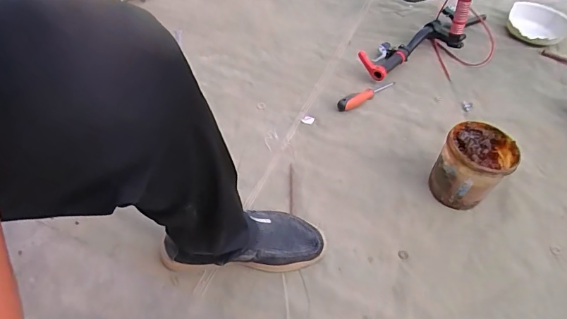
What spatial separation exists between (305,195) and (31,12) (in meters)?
0.577

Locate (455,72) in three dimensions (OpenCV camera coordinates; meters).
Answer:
(0.455, -0.231, 1.055)

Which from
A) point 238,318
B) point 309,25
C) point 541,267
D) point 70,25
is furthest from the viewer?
point 309,25

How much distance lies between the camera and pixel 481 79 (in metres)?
1.041

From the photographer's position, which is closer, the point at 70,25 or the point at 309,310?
the point at 70,25

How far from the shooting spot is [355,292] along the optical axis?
0.658 meters

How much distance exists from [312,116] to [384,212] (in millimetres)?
286

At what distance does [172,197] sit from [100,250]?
38.3cm

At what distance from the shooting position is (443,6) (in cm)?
114.4

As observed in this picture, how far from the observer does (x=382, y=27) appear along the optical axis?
1.156 meters

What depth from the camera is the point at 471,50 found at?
41.44 inches

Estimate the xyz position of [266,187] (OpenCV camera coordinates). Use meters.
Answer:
(-0.033, 0.055, 0.791)

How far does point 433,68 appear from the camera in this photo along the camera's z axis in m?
1.053

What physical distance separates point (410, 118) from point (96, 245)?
2.324 feet

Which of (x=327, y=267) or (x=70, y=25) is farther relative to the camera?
(x=327, y=267)

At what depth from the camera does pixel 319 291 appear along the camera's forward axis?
655 mm

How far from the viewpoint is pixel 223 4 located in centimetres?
121.2

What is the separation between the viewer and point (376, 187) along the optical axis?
0.804m

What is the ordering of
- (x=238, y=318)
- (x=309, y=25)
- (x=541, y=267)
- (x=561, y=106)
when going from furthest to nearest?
1. (x=309, y=25)
2. (x=561, y=106)
3. (x=541, y=267)
4. (x=238, y=318)

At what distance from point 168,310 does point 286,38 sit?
2.720 feet

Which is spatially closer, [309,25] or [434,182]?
[434,182]

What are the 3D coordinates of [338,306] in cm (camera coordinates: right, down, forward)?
(8.8, 23.7, 64.1)

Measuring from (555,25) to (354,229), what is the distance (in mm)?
928
